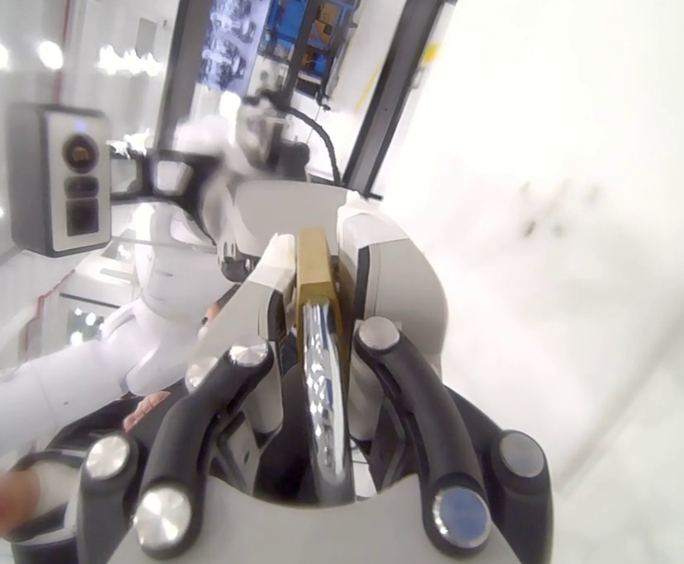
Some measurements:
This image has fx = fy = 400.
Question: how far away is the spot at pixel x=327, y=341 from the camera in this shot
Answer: About 10.1 centimetres

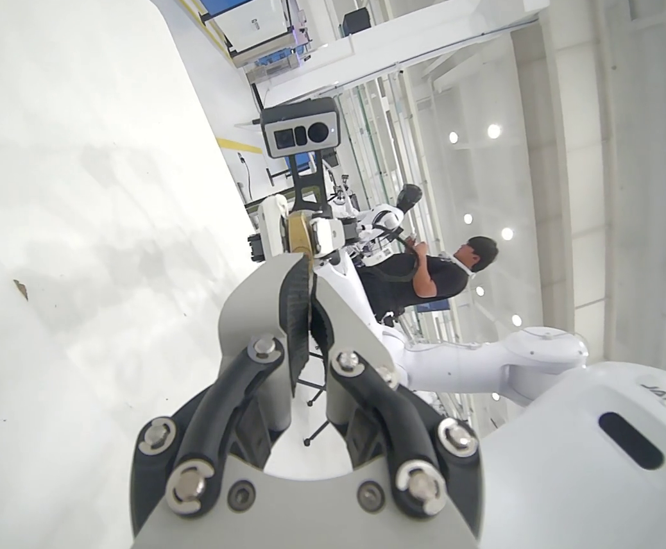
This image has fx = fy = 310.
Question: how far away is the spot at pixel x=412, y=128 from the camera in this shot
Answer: About 520.6 centimetres

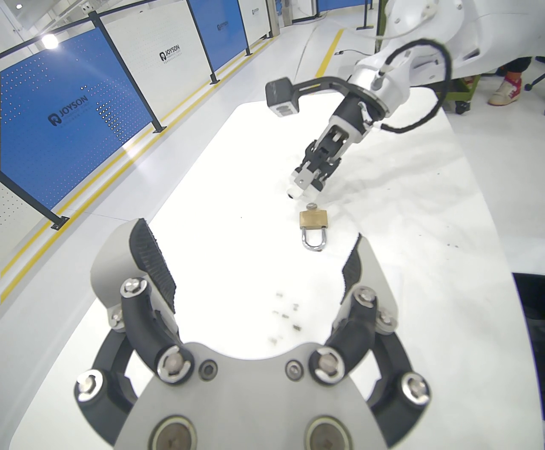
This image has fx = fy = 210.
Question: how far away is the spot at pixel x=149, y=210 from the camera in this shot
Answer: About 153.3 centimetres

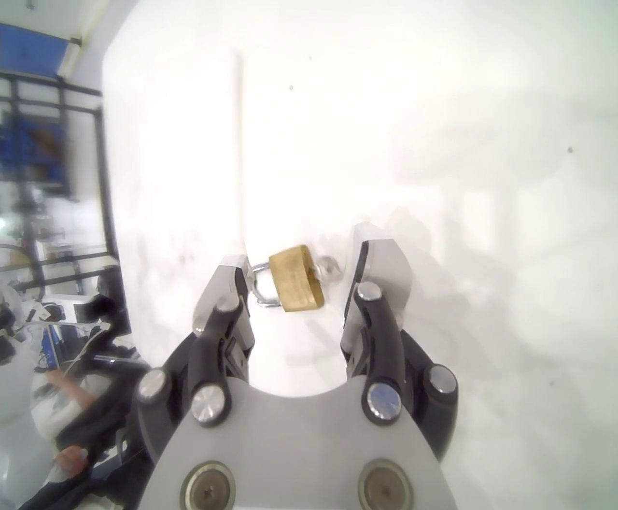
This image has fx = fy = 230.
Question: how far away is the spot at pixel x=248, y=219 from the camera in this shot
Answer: About 19.6 centimetres

